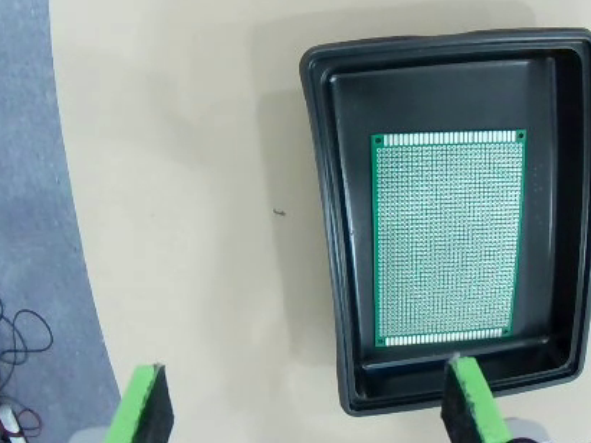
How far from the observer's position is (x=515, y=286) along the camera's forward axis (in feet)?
0.882

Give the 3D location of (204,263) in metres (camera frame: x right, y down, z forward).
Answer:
(-0.048, 0.023, 0.274)

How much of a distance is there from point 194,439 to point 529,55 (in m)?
0.301

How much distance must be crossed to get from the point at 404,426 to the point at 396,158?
0.173m

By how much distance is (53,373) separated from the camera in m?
1.359

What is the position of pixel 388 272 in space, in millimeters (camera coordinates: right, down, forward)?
(49, 27, 269)

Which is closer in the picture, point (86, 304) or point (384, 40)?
point (384, 40)

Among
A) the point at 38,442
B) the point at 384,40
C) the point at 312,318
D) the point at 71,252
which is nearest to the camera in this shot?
the point at 384,40

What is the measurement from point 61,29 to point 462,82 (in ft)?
0.667

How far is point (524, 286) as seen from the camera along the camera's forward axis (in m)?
0.269

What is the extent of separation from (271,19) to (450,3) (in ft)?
0.283

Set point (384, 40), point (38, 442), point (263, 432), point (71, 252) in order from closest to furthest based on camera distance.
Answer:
1. point (384, 40)
2. point (263, 432)
3. point (71, 252)
4. point (38, 442)

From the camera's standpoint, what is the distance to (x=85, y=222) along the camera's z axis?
27.0 cm

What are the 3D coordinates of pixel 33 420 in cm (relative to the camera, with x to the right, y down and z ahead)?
(-84.3, 64.1, 143.7)

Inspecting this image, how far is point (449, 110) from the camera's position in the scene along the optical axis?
24.0 cm

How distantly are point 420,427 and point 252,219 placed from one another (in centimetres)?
17.3

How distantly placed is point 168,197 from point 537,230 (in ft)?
0.642

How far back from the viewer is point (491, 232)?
260 millimetres

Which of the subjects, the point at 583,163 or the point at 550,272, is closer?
the point at 583,163

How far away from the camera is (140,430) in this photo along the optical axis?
116 mm

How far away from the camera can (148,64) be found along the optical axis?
0.787 feet

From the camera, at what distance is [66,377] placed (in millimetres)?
1359

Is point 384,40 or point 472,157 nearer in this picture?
point 384,40
